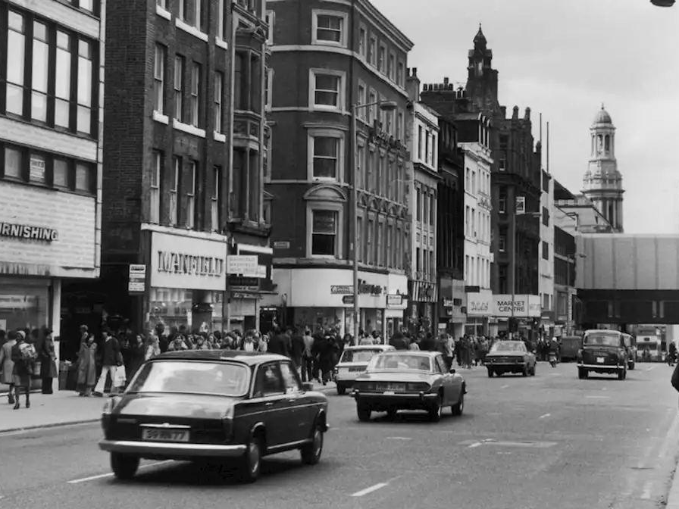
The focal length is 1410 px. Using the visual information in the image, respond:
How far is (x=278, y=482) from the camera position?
16075mm

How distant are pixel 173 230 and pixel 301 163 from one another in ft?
67.8

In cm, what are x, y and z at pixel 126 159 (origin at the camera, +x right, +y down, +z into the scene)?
(-625, -279, 4129)

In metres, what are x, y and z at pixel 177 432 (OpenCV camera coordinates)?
(-1.77, 1.96, 15.43)

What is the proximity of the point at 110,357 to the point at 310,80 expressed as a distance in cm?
3295

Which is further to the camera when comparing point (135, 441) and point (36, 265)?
point (36, 265)

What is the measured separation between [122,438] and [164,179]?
27805 mm

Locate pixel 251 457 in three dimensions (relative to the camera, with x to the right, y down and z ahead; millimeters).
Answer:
(-995, 2293, 15853)

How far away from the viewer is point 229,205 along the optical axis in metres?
48.6

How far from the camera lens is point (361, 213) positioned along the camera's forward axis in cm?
6687

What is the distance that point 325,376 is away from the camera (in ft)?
147

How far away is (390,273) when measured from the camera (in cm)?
7228

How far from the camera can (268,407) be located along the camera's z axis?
16530 mm

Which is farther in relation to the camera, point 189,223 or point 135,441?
point 189,223

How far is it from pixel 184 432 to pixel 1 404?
16.7 m

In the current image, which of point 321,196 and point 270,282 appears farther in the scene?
point 321,196

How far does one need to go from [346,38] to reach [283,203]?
336 inches

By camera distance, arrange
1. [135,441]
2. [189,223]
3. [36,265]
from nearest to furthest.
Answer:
[135,441], [36,265], [189,223]

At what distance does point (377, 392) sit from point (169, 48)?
1901 centimetres

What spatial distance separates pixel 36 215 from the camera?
34992 mm

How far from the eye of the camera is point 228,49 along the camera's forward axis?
156 ft

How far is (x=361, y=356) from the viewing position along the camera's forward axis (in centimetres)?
3953

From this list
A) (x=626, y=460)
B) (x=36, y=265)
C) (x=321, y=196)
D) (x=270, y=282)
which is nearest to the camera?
(x=626, y=460)
